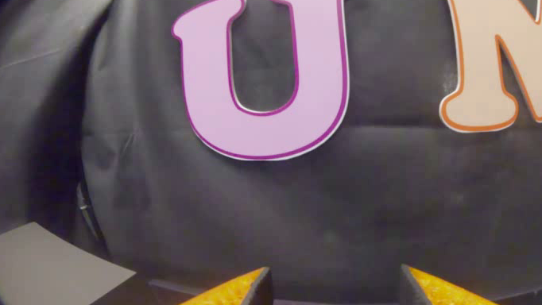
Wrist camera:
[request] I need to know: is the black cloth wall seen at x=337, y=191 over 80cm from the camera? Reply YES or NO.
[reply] NO
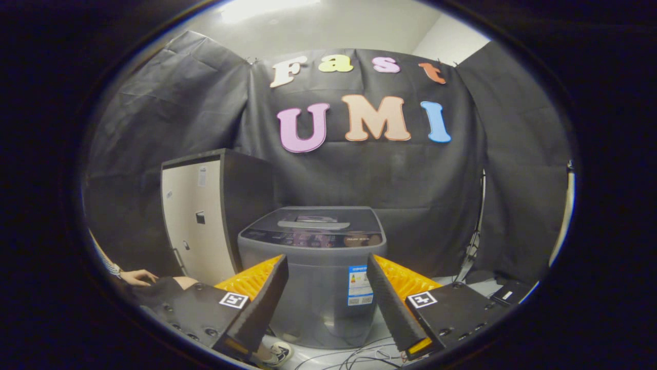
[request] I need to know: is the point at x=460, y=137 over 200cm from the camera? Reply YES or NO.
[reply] NO
